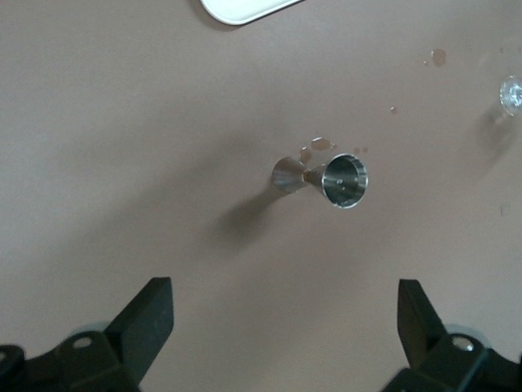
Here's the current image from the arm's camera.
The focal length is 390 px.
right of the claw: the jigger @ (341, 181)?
Yes.

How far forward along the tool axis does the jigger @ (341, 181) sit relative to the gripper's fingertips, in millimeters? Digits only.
195

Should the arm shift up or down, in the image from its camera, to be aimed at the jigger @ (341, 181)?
up

